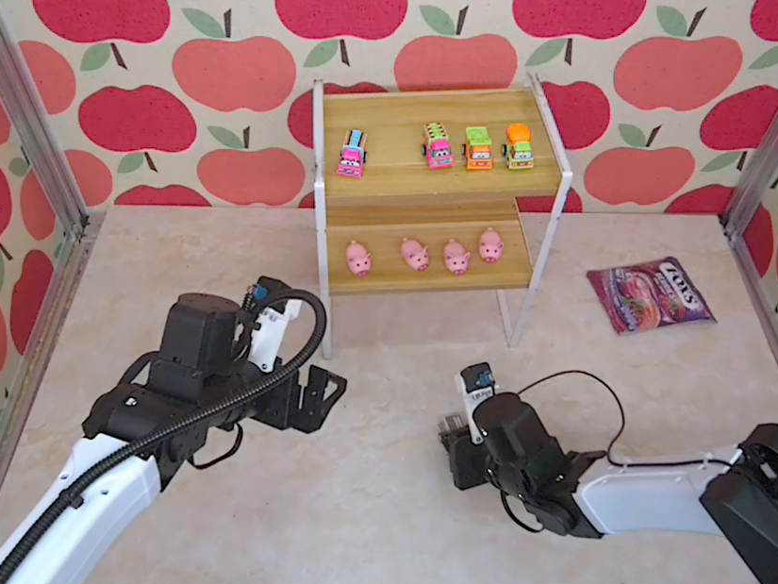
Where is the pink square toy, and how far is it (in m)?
(415, 255), 0.934 m
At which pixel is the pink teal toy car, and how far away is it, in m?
(352, 162), 0.799 m
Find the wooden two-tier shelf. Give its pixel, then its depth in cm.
(416, 191), 80.1 cm
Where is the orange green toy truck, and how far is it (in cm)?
(517, 146), 80.8 cm
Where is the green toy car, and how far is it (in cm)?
(479, 157), 80.8 cm
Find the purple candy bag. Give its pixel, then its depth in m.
(648, 293), 1.089 m
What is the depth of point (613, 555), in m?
0.866
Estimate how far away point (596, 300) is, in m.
1.121
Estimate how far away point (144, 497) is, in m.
0.534
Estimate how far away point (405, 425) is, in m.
0.979
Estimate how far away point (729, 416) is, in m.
0.988
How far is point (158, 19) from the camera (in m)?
0.990
